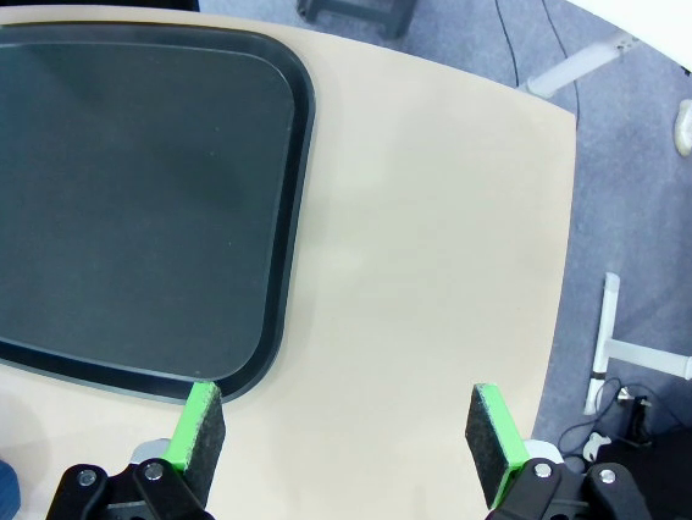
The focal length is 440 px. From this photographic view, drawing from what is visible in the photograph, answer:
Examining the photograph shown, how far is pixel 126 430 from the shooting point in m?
0.291

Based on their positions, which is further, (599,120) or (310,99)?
(599,120)

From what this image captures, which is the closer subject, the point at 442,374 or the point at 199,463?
the point at 199,463

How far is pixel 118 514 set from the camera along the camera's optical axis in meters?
0.078

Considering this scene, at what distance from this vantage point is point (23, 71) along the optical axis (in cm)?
27.0

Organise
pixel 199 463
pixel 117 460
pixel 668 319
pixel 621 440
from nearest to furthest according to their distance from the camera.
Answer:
pixel 199 463, pixel 117 460, pixel 621 440, pixel 668 319

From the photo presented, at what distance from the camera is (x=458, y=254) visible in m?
0.337

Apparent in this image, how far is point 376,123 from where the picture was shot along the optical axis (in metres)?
0.326

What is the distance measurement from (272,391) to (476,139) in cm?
25.3

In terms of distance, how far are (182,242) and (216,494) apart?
0.197m

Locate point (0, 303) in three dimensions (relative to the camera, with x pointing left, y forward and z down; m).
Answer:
(0.270, 0.269, 0.034)

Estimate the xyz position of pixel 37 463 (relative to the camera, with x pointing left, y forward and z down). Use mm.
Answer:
(258, 275, 168)

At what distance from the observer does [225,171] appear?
30.2 centimetres

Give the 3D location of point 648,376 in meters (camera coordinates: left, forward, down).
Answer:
(-1.135, 1.348, 0.441)

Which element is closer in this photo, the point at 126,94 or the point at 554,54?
the point at 126,94

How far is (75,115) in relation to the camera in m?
0.281

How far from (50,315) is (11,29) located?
0.802 ft

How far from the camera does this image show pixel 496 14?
50.76 inches

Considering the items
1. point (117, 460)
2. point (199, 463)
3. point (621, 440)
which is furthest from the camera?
point (621, 440)

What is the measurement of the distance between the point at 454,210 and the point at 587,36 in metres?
1.550

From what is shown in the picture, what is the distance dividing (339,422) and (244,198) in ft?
0.591

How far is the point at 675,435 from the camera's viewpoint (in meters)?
1.228

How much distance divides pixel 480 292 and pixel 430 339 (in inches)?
2.19
